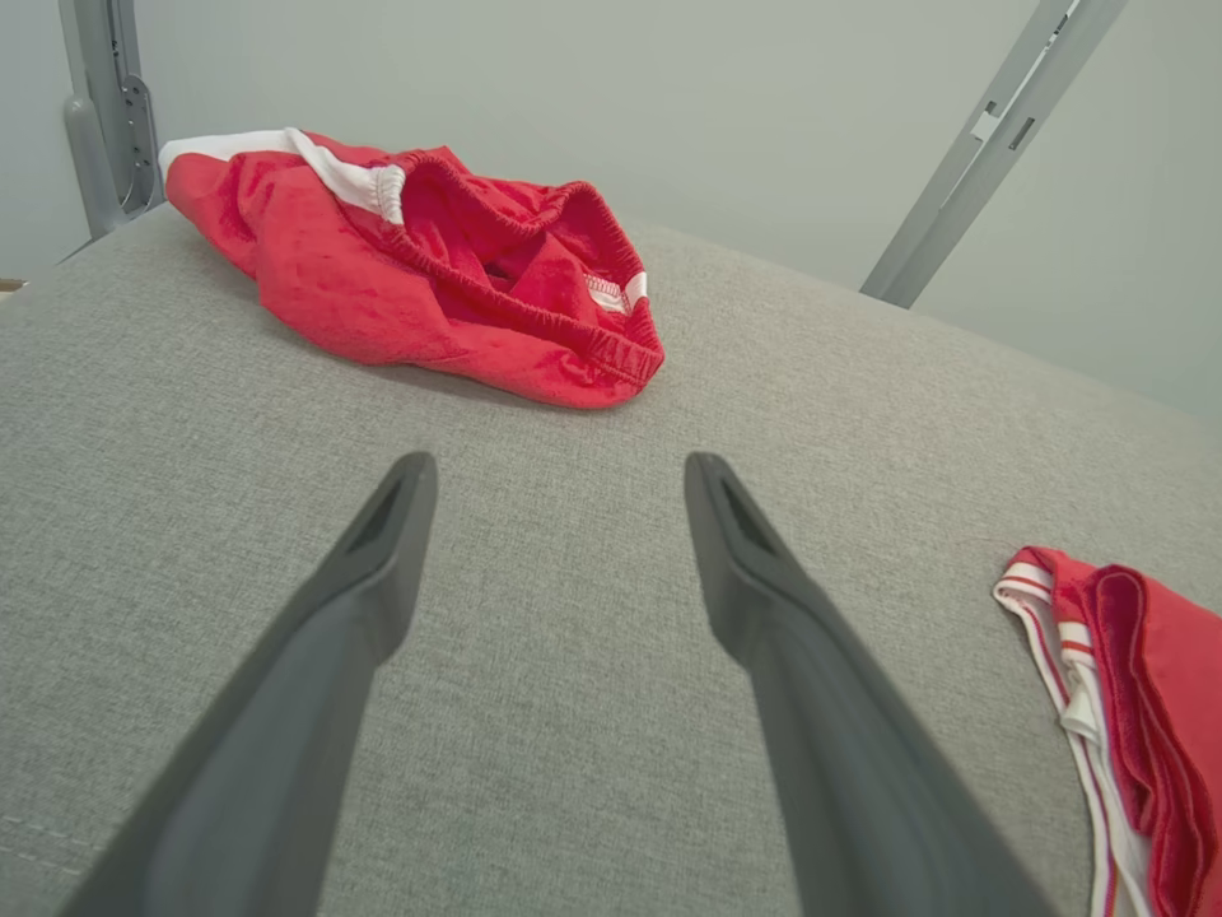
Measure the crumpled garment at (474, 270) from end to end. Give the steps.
True span ~ 23.9 cm
Edges: (172, 205), (650, 309)
Span in pixels = sqrt((650 - 172)**2 + (309 - 205)**2) = 489 px
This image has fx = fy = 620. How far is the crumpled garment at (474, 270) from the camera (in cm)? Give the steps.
Distance = focal length * true span / span in pixels = 620 * 23.9 / 489 = 30.3 cm
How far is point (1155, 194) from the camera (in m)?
0.66
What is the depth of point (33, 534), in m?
0.20
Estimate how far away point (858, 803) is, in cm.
5.6
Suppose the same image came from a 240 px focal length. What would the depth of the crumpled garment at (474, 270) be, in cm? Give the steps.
Distance = focal length * true span / span in pixels = 240 * 23.9 / 489 = 11.7 cm
